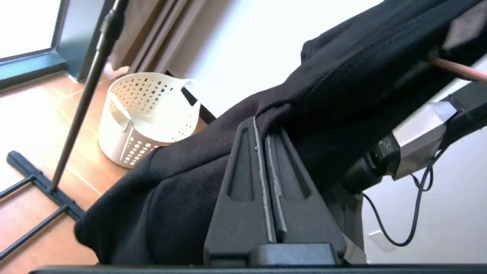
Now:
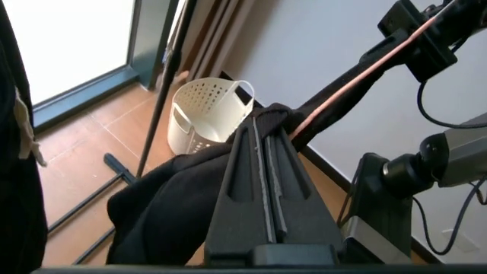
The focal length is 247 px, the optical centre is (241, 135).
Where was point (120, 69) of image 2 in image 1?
[42, 53]
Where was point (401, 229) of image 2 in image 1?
[354, 224]
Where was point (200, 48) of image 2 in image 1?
[144, 41]
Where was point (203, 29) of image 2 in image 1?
[149, 20]
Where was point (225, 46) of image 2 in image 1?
[173, 42]
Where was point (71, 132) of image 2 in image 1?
out of view
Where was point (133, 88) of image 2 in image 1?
[58, 77]
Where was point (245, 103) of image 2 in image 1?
[191, 105]
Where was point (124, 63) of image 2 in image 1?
[48, 46]
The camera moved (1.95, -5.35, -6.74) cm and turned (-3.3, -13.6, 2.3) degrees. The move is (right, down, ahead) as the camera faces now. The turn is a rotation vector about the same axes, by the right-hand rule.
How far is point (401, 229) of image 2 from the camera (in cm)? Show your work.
Same point in image 1: (354, 224)
Lens distortion: small
Without the rotation = (354, 224) rotated by (3.3, 13.6, -2.3) degrees = (436, 214)
Parallax in x = 436 - 401 = 35 px
Pixels from centre = 436 - 241 = 195 px
Depth = (focal length * move right - pixels from centre * move ahead) / parallax = (247 * 1.95 - 195 * (-6.74)) / 35 = (481.65 - (-1314.3)) / 35 = 1795.95 / 35 = 51.3 cm
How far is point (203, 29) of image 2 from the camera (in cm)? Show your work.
Same point in image 1: (149, 20)
Lens distortion: small
Without the rotation = (149, 20) rotated by (3.3, 13.6, -2.3) degrees = (205, 12)
Parallax in y = 12 - 29 = -17 px
Pixels from centre = 12 - 135 = -123 px
Depth = (focal length * move down - pixels from centre * move ahead) / parallax = (247 * (-5.35) - (-123) * (-6.74)) / (-17) = (-1321.45 - 829.02) / (-17) = -2150.47 / (-17) = 126.5 cm
